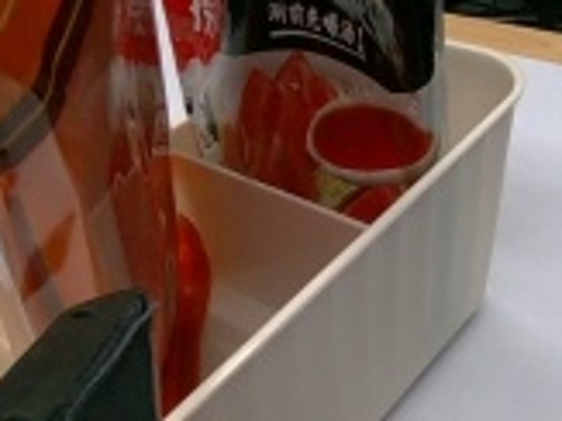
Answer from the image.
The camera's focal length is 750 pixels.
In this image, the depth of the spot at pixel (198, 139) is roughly 12 inches.
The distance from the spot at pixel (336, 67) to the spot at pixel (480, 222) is 3 inches.
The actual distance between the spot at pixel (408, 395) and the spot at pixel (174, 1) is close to 7 inches.
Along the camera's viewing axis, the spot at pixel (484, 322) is 11 inches out.
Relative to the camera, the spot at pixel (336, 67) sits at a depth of 9 inches.
